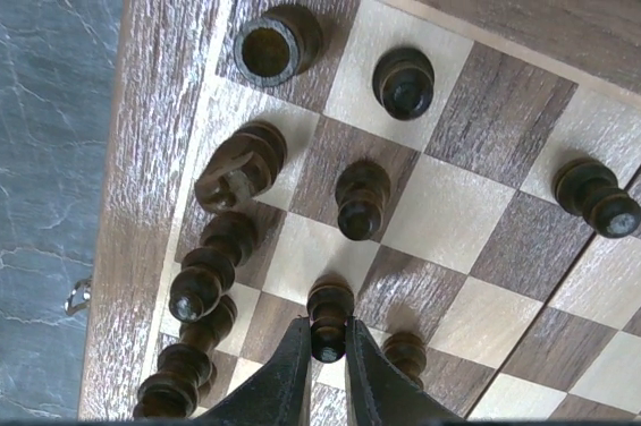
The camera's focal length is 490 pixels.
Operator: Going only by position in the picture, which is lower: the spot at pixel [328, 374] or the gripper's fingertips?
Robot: The spot at pixel [328, 374].
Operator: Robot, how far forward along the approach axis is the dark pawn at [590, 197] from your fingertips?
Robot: 0.009 metres.
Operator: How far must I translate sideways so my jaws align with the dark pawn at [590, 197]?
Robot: Right: 0.065 metres.
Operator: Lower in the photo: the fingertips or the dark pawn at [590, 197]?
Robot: The fingertips.
